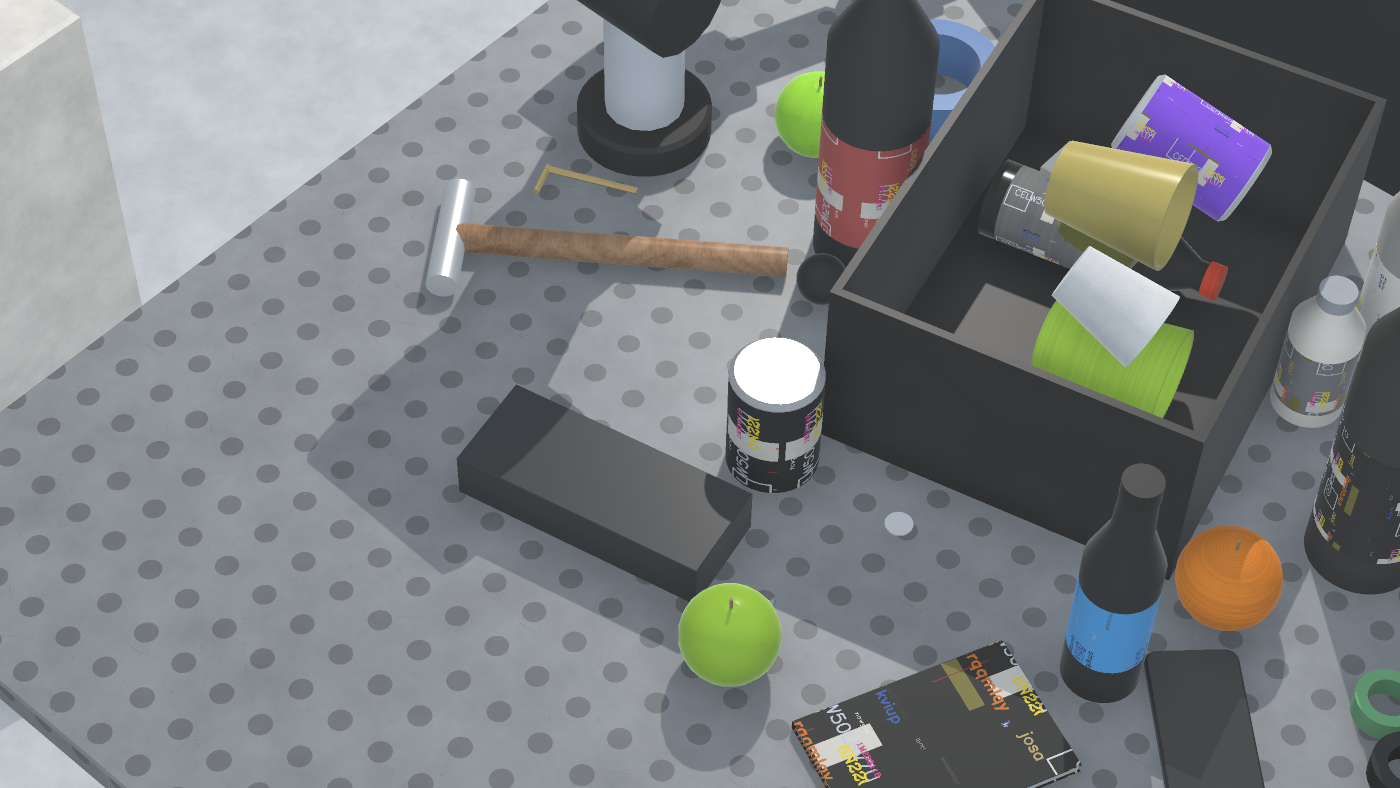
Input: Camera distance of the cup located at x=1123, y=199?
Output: 6.9 ft
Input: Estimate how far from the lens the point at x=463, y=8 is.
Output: 12.2 ft
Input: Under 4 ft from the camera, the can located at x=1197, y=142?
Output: no
